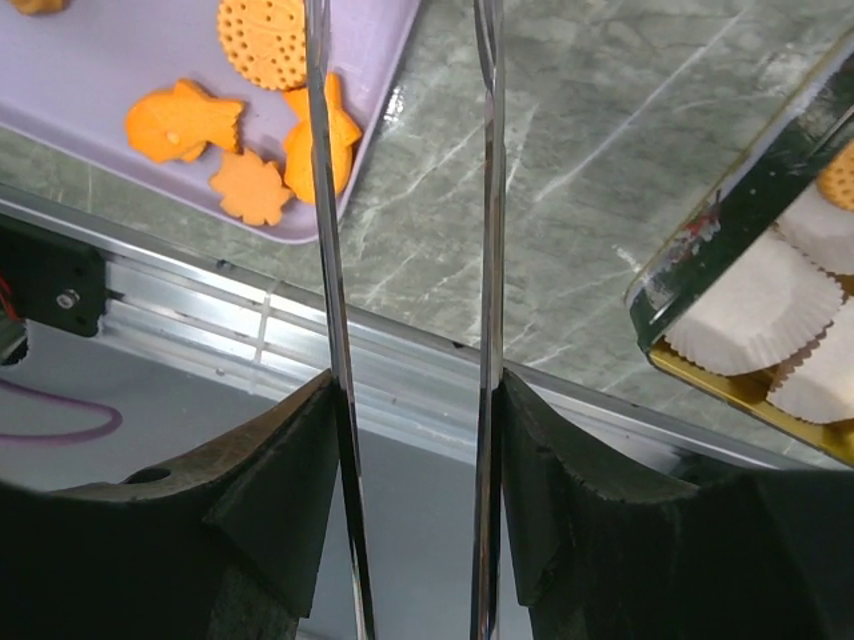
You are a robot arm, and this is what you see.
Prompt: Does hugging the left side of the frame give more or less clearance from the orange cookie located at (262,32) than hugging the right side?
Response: Less

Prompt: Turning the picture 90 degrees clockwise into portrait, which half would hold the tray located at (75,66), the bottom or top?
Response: Top

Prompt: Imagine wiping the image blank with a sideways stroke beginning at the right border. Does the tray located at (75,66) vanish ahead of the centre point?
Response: No

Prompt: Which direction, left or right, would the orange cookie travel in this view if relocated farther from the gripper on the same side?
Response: Left

